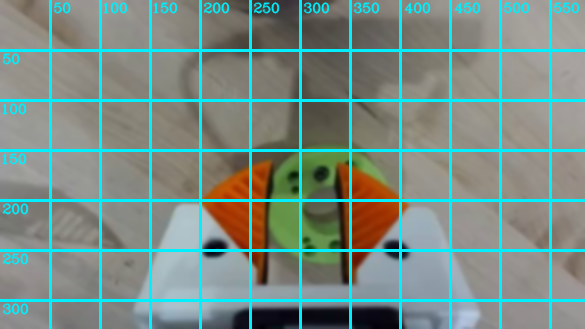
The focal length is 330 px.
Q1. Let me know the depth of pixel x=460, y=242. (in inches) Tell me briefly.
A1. The depth of pixel x=460, y=242 is 10.8 inches.

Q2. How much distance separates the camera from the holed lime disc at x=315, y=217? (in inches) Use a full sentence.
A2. From the viewpoint of this photo, the holed lime disc at x=315, y=217 is 10.1 inches away.

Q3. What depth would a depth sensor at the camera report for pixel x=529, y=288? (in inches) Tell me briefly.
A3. Pixel x=529, y=288 is at a depth of 11.3 inches.

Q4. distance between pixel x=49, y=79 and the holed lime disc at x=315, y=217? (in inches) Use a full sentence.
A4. In the real scene, pixel x=49, y=79 and the holed lime disc at x=315, y=217 are separated by 8.3 inches, point to point.

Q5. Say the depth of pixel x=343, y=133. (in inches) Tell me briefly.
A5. Pixel x=343, y=133 appears at a camera distance of 9.7 inches.

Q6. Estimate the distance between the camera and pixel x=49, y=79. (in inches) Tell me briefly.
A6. The image puts pixel x=49, y=79 at a depth of 9.0 inches.

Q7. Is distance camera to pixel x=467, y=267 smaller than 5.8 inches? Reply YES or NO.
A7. NO

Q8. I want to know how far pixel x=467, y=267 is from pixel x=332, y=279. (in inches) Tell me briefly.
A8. Going straight from pixel x=467, y=267 to pixel x=332, y=279 covers 4.5 inches.

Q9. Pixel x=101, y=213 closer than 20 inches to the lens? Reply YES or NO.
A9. YES

